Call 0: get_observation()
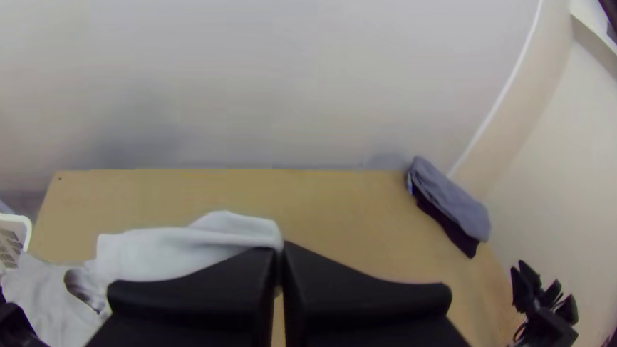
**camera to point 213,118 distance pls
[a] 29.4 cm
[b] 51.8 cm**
b

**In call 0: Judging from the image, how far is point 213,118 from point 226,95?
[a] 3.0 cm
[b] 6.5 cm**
b

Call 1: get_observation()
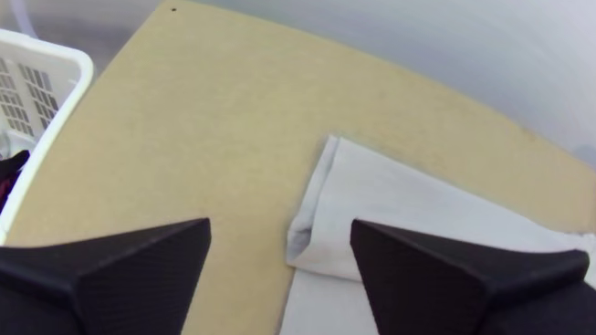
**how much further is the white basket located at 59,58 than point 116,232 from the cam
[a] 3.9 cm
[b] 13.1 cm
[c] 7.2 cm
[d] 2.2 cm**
c

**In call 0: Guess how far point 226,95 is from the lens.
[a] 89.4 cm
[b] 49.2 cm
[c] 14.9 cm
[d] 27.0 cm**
b

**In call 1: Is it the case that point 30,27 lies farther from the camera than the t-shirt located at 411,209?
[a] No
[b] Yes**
b

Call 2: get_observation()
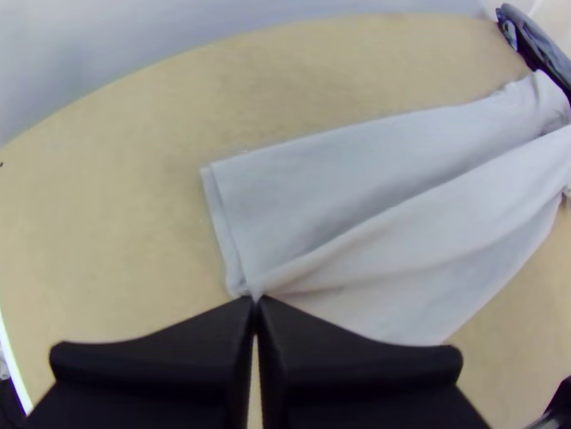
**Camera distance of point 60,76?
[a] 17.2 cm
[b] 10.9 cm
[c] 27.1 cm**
c

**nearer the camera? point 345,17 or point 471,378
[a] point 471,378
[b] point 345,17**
a

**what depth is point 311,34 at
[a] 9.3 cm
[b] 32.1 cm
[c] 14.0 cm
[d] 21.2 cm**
b

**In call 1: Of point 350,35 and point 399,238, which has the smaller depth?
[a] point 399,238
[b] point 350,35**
a

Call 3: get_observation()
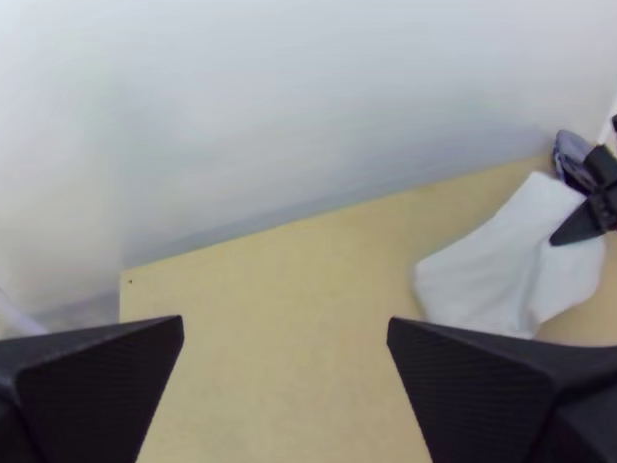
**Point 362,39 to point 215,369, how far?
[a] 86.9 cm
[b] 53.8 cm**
b

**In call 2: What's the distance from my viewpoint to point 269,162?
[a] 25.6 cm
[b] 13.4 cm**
a

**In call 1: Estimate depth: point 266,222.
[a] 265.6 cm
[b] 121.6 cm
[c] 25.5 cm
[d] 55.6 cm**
c

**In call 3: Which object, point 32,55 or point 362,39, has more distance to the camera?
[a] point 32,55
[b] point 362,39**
b

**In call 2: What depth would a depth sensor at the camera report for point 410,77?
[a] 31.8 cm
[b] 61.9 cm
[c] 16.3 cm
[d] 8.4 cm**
a

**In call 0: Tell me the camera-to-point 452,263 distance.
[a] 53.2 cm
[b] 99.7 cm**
a

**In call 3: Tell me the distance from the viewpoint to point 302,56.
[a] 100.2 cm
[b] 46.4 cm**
b

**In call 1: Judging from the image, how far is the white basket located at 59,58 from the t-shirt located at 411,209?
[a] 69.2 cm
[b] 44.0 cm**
b

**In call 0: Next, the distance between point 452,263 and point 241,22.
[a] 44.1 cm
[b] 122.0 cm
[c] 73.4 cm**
c

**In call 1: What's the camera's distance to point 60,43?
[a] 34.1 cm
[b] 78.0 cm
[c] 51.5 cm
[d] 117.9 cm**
c

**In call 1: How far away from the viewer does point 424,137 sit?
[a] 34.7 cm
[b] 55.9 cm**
a

